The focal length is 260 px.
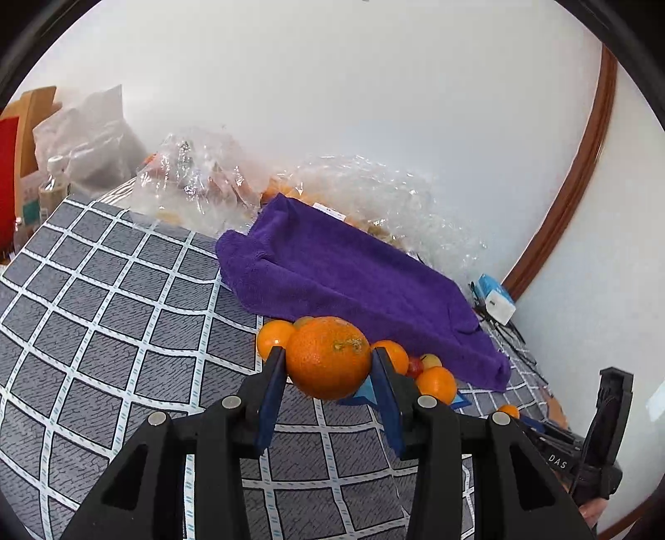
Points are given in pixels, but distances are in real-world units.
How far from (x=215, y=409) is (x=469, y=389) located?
29.4 cm

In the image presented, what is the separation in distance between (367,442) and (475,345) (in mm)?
253

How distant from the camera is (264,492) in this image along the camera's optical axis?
100 millimetres

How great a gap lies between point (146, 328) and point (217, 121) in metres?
0.432

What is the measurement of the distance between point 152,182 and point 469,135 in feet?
1.966

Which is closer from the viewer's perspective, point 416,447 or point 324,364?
point 416,447

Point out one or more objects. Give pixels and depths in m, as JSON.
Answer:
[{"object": "purple towel", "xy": [353, 283], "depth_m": 0.319}]

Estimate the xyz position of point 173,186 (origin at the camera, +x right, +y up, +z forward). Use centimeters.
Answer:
(-18.5, 12.1, 24.7)

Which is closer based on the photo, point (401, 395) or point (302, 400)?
point (401, 395)

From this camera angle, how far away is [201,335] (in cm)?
16.3

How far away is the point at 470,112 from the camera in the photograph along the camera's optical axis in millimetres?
399

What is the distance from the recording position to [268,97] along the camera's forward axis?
14.59 inches

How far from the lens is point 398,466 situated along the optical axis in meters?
0.145

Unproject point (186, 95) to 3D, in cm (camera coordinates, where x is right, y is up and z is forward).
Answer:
(-27.7, 37.7, 33.6)

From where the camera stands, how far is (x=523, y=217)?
55.8 centimetres

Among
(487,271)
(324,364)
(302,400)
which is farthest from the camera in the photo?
(487,271)

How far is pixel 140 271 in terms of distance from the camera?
6.78 inches

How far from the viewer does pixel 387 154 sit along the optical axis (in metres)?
0.458
